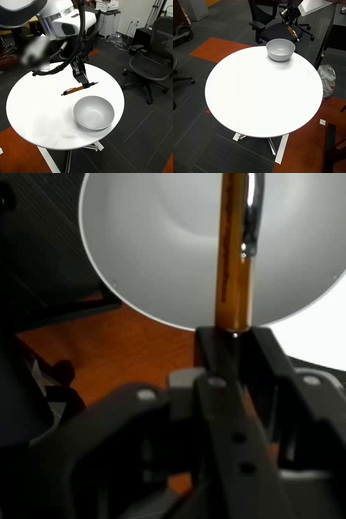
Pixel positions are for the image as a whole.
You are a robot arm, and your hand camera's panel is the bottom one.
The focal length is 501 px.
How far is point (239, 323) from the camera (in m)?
0.17
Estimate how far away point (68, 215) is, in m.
1.22
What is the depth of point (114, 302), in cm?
124.1
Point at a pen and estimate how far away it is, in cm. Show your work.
Pixel: (235, 221)
Edges: (221, 194), (262, 197)
Span in the image = √((262 - 221)² + (197 - 194)²) = 41 px
Physical span ≈ 1.2 cm
Depth = focal length · physical span / span in the image = 501 · 1.2 / 41 = 14.7 cm
